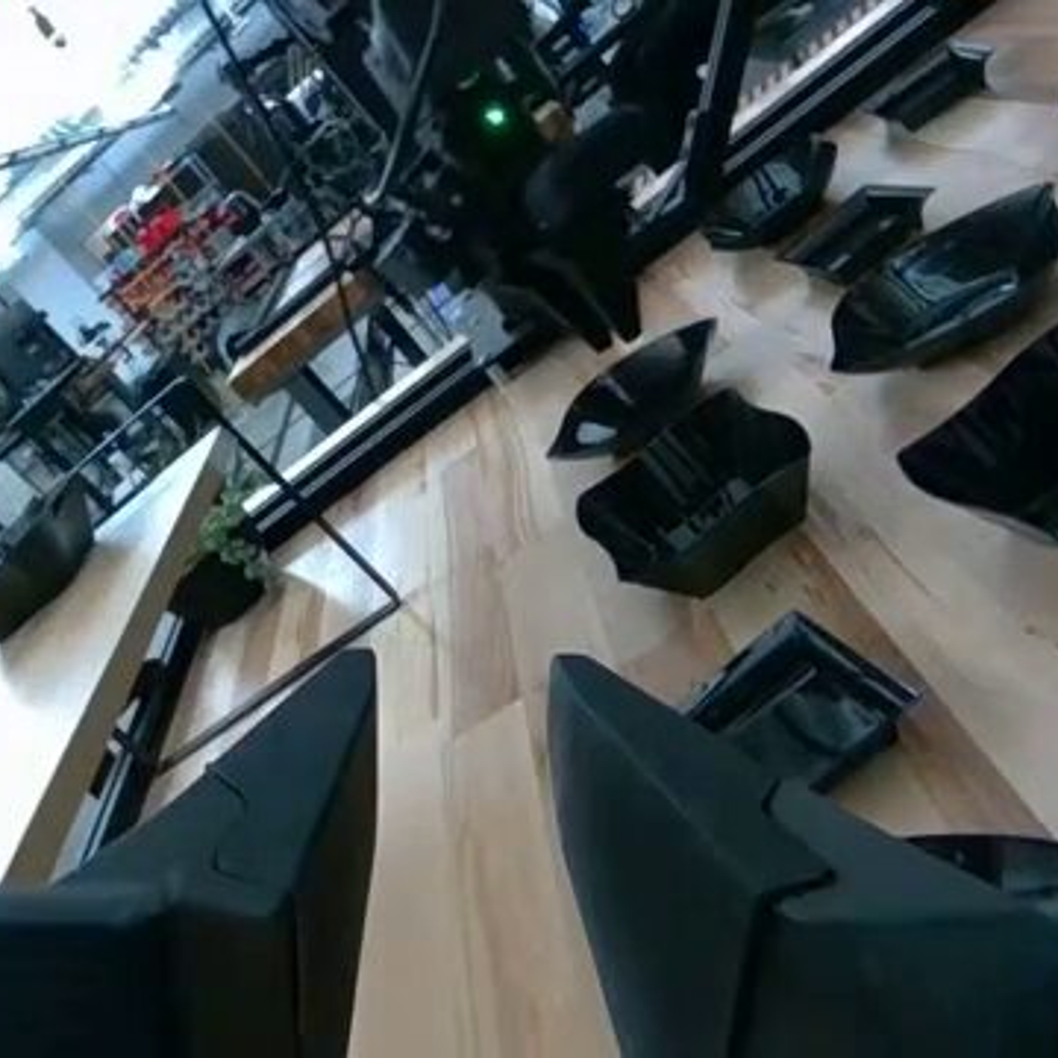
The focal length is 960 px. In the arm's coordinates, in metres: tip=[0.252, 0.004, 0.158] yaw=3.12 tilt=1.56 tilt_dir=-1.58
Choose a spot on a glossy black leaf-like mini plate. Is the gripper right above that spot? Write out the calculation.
Glossy black leaf-like mini plate: at (950, 292)
Spot straight below the gripper: below the picture
Error right in the picture ~ 0.185 m
Error up in the picture ~ 0.330 m
Picture right, in the arm's axes = (cos(yaw), sin(yaw)) = (cos(3.12), sin(3.12)) = (-1.000, 0.022)
Picture up, in the arm's axes = (-sin(yaw), cos(yaw)) = (-0.022, -1.000)
Move = error right * picture right + error up * picture up = 0.185 * (-1.000, 0.022) + 0.330 * (-0.022, -1.000) = (-0.192, -0.326) m
New position = tip + move = (0.252, 0.004) + (-0.192, -0.326) = (0.060, -0.322) m
Length of the move = sqrt((-0.192)**2 + (-0.326)**2) = 0.378 m
Lined up (within 0.02 m)? 0.378 >= 0.02, so no
